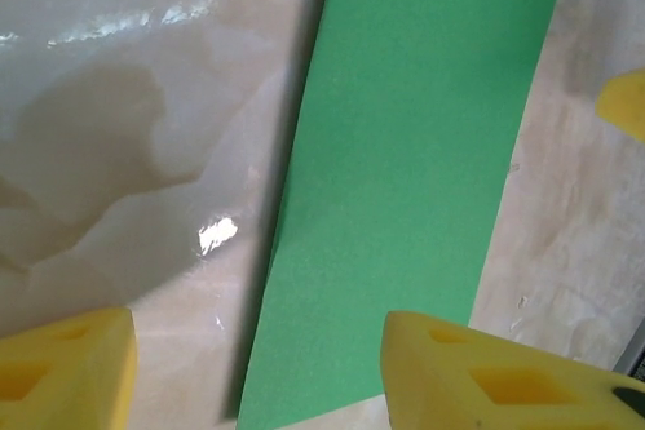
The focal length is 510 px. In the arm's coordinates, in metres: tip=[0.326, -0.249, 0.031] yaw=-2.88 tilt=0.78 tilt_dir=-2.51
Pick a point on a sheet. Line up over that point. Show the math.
Sheet: at (432, 131)
Going straight down, the gripper lands at: (207, 301)
Error right in the picture: about 0.078 m
Error up in the picture: about 0.029 m
Picture right, in the arm's axes = (cos(yaw), sin(yaw)) = (cos(-2.88), sin(-2.88)) = (-0.966, -0.259)
Picture up, in the arm's axes = (-sin(yaw), cos(yaw)) = (0.259, -0.966)
Move = error right * picture right + error up * picture up = 0.078 * (-0.966, -0.259) + 0.029 * (0.259, -0.966) = (-0.068, -0.048) m
Target = tip + move = (0.326, -0.249) + (-0.068, -0.048) = (0.258, -0.297) m
Distance to move = sqrt((-0.068)^2 + (-0.048)^2) = 0.083 m
Lined up already (within 0.02 m)? 0.083 >= 0.02, so no
